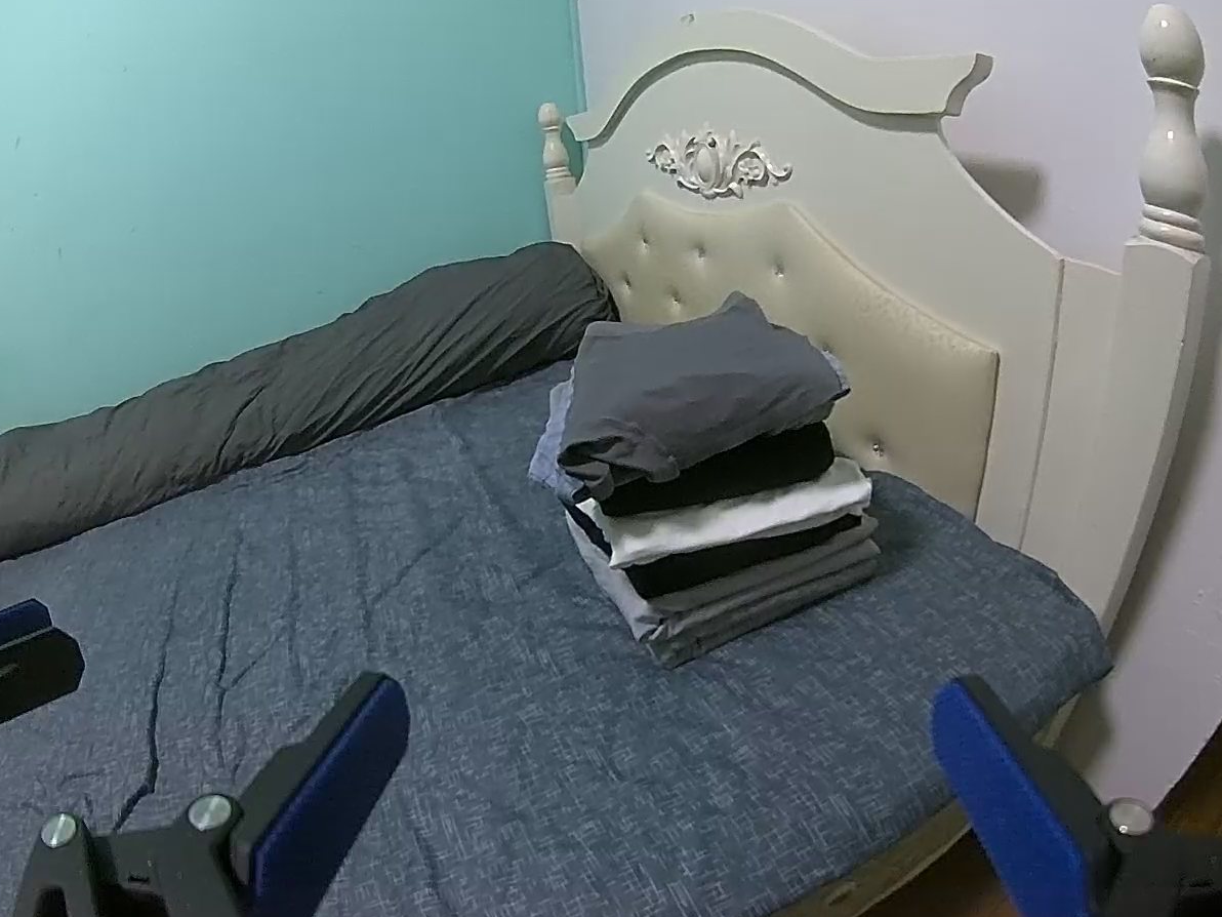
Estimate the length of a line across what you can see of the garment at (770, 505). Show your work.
Physical size ≈ 23.8 cm
Opposite edges: (602, 533), (870, 490)
Size in pixels = √((870 - 602)² + (533 - 490)²) = 271 px
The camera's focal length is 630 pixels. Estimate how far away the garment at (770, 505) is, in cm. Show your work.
Distance from the camera = focal length · physical size / size in pixels = 630 · 23.8 / 271 = 55.3 cm
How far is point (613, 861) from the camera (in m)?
0.404
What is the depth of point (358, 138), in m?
1.164
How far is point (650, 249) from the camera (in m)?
1.093
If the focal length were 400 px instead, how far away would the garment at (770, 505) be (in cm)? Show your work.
Distance from the camera = focal length · physical size / size in pixels = 400 · 23.8 / 271 = 35.1 cm
